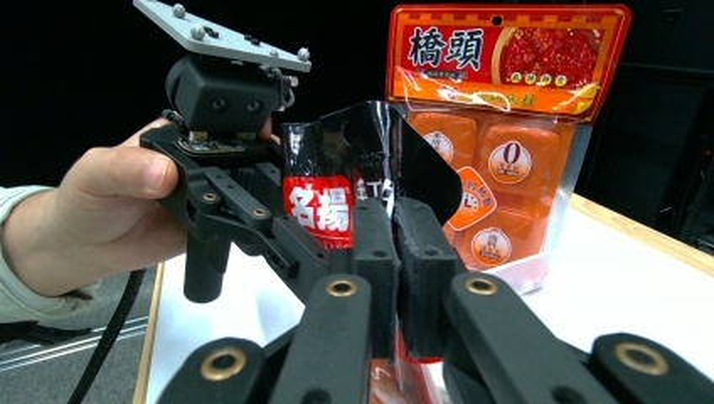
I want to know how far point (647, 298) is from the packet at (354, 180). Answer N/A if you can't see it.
About 33.6 cm
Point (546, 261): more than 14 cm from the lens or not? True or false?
True
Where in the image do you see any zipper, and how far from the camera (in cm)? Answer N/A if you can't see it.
N/A
